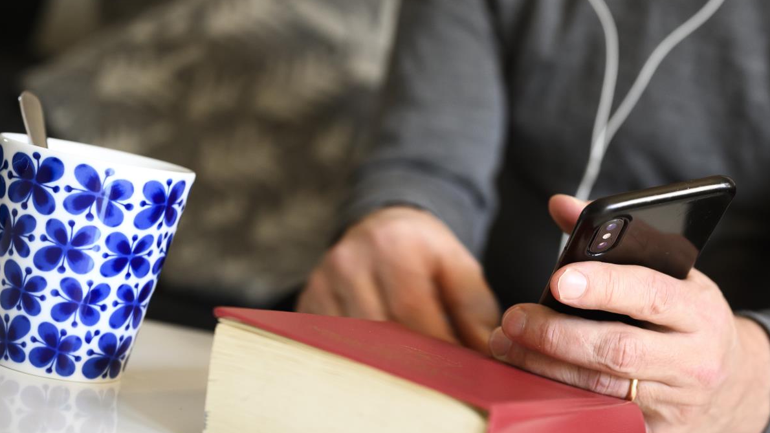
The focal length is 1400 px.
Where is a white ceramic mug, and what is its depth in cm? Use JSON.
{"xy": [77, 253], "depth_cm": 59.4}
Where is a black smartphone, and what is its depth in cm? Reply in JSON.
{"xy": [646, 232], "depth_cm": 57.6}
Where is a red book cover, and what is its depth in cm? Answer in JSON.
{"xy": [521, 428], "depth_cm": 52.0}
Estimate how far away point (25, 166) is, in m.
0.587
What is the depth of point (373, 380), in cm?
53.1
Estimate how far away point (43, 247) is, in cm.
59.4
